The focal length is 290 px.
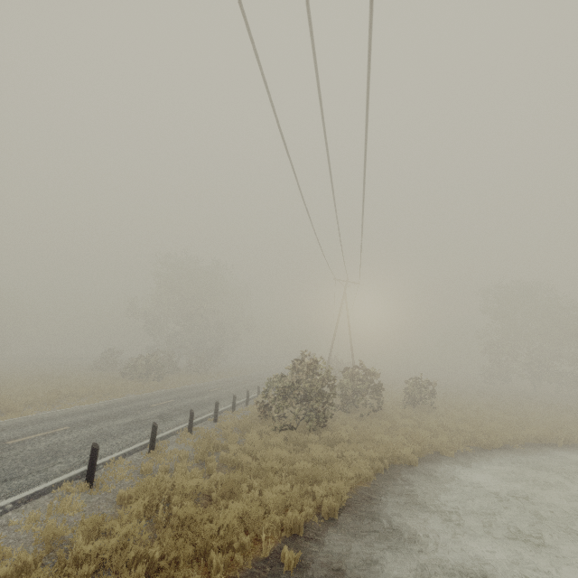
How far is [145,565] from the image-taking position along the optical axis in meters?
5.07

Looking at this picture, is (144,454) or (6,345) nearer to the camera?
(144,454)

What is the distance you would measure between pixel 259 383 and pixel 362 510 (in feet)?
81.7

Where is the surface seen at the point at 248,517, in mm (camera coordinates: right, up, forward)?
(-871, -4944, 6266)

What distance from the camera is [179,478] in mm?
7141

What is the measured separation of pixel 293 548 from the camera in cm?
596

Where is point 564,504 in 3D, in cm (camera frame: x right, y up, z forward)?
(846, -660, 886)

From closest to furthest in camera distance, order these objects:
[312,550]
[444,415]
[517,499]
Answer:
1. [312,550]
2. [517,499]
3. [444,415]

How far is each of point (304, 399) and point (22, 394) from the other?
1839cm

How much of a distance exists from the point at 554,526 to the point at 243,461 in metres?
8.57

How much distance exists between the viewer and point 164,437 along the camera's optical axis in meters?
11.7

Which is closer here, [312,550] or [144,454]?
[312,550]

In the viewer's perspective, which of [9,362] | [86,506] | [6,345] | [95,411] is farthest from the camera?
[6,345]

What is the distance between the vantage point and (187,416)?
1492 cm

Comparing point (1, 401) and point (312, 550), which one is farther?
point (1, 401)

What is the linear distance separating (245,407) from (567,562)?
49.6ft

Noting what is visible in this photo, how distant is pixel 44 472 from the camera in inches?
307

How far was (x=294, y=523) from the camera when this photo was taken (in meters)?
6.49

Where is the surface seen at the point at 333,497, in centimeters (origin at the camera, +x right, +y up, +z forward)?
(116, -542, 753)

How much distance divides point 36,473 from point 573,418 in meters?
27.8

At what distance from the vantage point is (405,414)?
1786cm

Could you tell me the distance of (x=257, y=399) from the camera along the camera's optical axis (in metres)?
20.3
